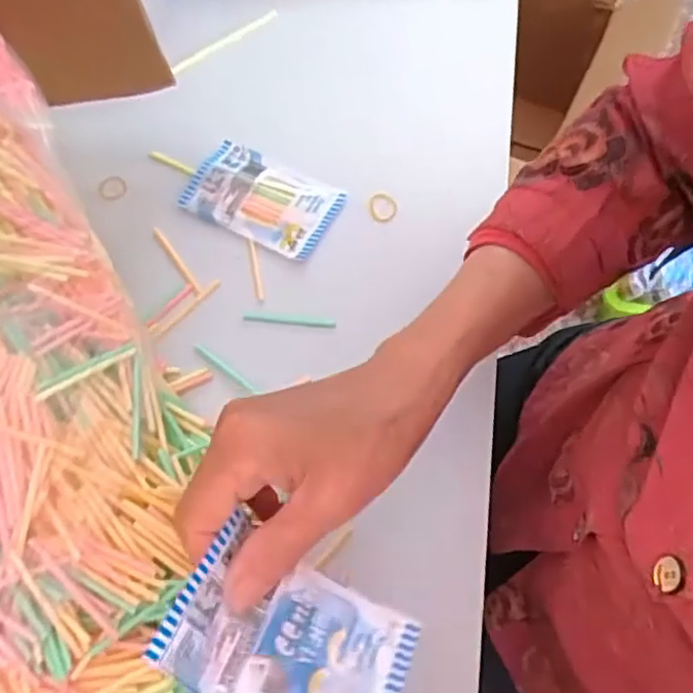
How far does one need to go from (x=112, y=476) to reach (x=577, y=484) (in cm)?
26.0

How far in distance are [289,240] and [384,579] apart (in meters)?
0.251

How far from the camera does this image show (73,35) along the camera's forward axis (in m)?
0.444

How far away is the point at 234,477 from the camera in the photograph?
259mm

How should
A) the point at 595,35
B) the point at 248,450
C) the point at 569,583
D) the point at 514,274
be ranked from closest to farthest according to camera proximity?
1. the point at 248,450
2. the point at 514,274
3. the point at 569,583
4. the point at 595,35

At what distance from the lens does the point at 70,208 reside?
392 mm

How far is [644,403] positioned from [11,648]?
1.052 ft

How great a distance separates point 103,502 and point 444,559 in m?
0.255

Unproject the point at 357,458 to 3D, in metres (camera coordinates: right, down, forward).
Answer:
(0.004, 0.045, 0.265)

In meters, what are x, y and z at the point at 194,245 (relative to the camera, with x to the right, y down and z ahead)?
(-0.106, -0.070, 0.465)

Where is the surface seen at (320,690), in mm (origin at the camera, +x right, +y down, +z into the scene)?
(-10, 137, 266)

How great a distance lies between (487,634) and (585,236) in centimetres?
29.8

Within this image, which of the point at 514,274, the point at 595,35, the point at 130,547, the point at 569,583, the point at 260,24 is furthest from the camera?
the point at 595,35

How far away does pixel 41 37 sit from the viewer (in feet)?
1.462

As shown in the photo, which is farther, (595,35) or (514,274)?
(595,35)

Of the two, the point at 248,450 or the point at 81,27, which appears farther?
the point at 81,27

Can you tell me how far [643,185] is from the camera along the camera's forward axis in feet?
1.066

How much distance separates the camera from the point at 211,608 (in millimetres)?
261

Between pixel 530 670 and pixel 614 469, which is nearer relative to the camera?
pixel 614 469

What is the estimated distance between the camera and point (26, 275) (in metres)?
0.363

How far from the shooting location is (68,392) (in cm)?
35.1

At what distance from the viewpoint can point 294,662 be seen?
270mm

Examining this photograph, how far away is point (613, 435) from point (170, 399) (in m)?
0.254
